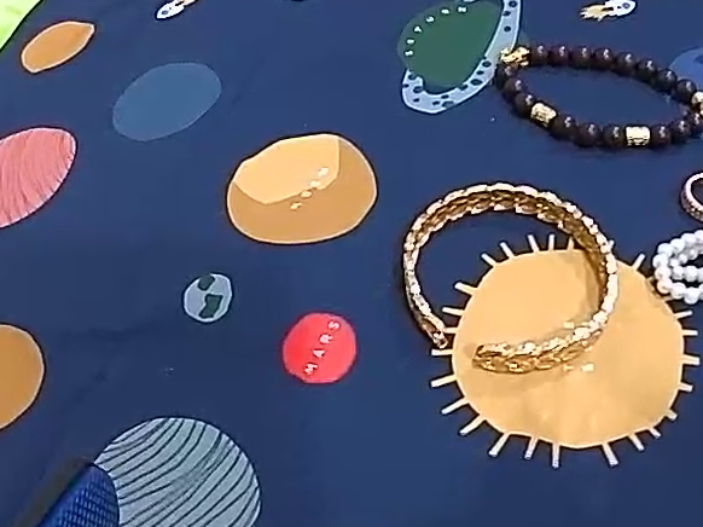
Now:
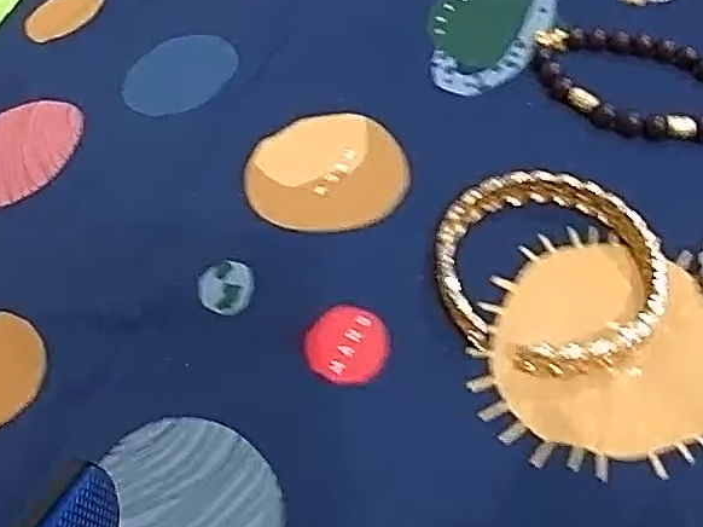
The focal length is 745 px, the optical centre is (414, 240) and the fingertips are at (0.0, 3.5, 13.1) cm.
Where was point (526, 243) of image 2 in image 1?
[487, 250]
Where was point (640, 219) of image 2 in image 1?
[594, 225]
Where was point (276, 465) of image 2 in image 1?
[253, 459]
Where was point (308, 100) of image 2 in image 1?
[285, 122]
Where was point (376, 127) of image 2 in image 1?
[347, 146]
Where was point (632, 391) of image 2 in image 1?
[585, 385]
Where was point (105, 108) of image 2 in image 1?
[96, 133]
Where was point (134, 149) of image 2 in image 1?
[123, 172]
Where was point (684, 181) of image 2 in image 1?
[637, 188]
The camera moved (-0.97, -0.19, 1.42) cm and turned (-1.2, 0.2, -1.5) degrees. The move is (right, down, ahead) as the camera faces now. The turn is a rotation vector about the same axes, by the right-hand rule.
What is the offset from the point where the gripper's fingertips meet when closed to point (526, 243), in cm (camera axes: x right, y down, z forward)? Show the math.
In image 1: (487, 250)
Lens distortion: small
Corrected for the turn = (487, 250) rotated by (1.2, -0.2, 1.5) degrees = (484, 236)
Parallax in x = 484 - 526 = -42 px
Pixels from centre = 484 - 414 = 70 px
Depth = (focal length · move right - pixels from centre · move ahead) / parallax = (745 · (-0.97) - 70 · 1.42) / (-42) = (-722.65 - 99.4) / (-42) = -822.05 / (-42) = 19.6 cm
Right of the camera = (x - centre x) · depth / focal length = (526 - 414) · 19.6 / 745 = 2.9 cm
Down from the camera = (y - centre y) · depth / focal length = (243 - 240) · 19.6 / 745 = 0.1 cm
From the fingertips = (right, down, depth) - fingertips = (2.9, 0.1, 19.6) - (0.0, 3.5, 13.1) = (2.9, -3.4, 6.5) cm
Between the fingers? no
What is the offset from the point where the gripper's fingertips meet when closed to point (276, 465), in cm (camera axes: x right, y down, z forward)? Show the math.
In image 1: (253, 459)
Lens distortion: small
Corrected for the turn = (253, 459) rotated by (1.2, -0.2, 1.5) degrees = (246, 438)
Parallax in x = 246 - 276 = -30 px
Pixels from centre = 246 - 414 = -168 px
Depth = (focal length · move right - pixels from centre · move ahead) / parallax = (745 · (-0.97) - (-168) · 1.42) / (-30) = (-722.65 - (-238.56)) / (-30) = -484.09 / (-30) = 16.1 cm
Right of the camera ≈ -3.1 cm
Down from the camera ≈ 5.1 cm
From the fingertips = (right, down, depth) - fingertips = (-3.1, 5.1, 16.1) - (0.0, 3.5, 13.1) = (-3.1, 1.6, 3.0) cm
Between the fingers? no
